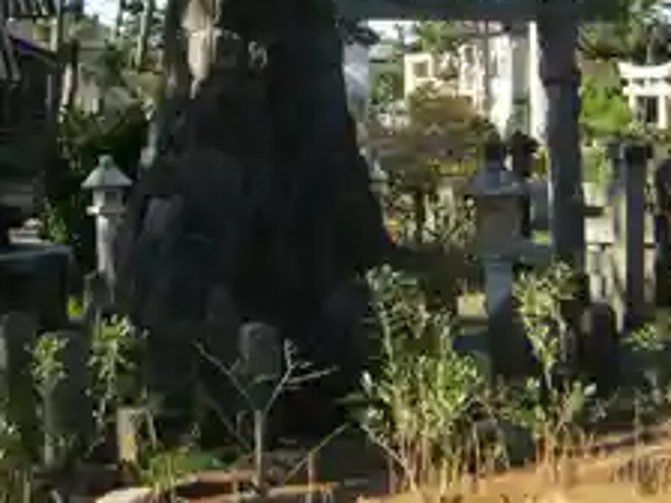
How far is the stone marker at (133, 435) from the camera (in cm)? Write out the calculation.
Opposite edges: (133, 405), (133, 465)
Physical span across the view ≈ 27.1 cm
Span in the image = 465 - 405 = 60 px
Focal length ≈ 1700 px
Depth = focal length * physical span / span in the image = 1700 * 27.1 / 60 = 767.8 cm
